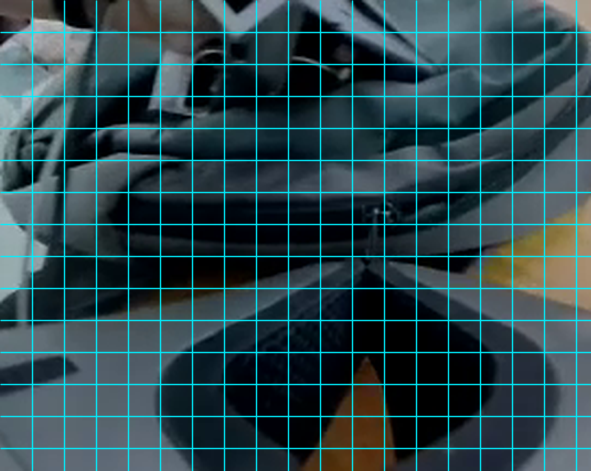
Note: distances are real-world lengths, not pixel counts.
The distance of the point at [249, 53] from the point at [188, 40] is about 4.8 centimeters.
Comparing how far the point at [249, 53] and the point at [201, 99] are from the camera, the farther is the point at [201, 99].
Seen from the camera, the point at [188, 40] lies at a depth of 15.3 centimeters.
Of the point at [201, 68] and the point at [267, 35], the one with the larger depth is the point at [201, 68].
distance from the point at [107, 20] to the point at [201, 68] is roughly 5.7 centimeters
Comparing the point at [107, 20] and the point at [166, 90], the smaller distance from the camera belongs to the point at [107, 20].
